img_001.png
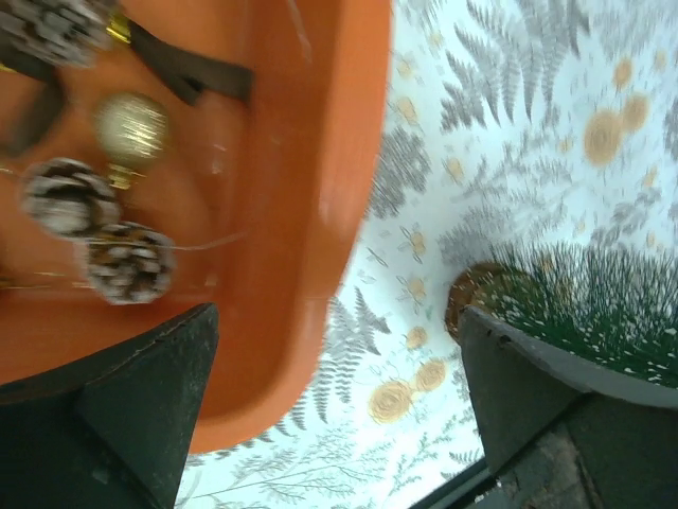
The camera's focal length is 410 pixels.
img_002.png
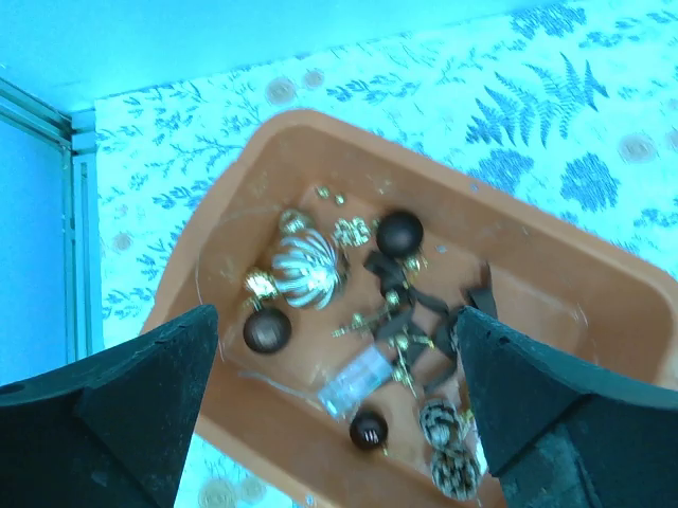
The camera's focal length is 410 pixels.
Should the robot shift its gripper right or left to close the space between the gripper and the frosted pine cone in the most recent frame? right
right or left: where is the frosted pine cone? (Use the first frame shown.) left
